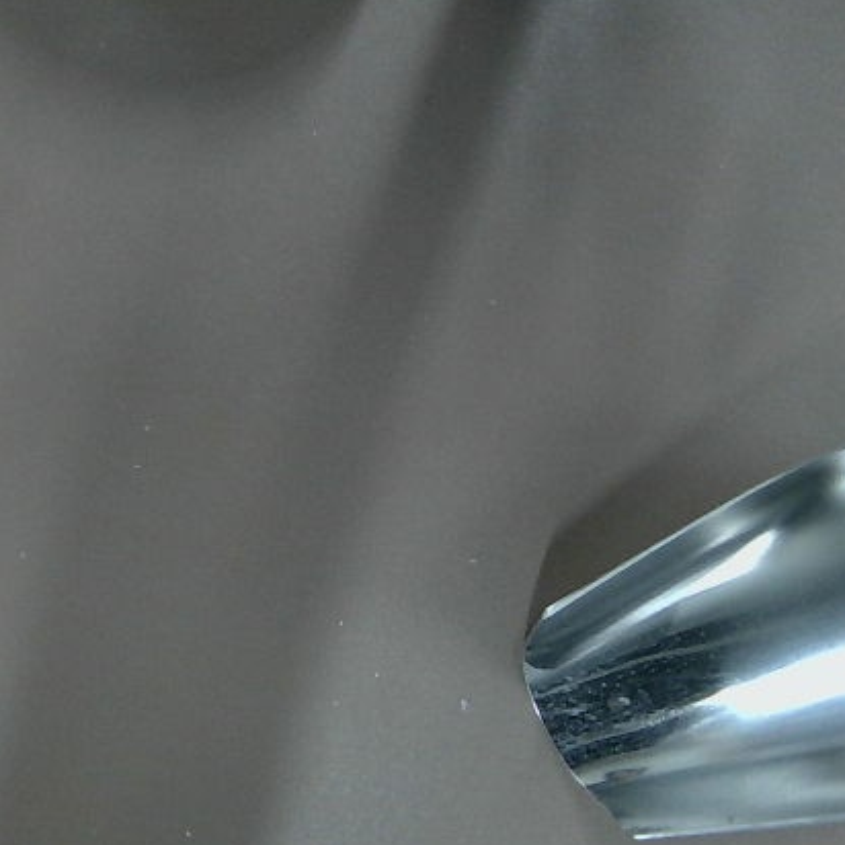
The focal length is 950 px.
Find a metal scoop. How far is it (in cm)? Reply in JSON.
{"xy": [805, 630], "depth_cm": 26.2}
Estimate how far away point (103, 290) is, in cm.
28.4
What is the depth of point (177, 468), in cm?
28.4
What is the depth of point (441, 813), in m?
0.284
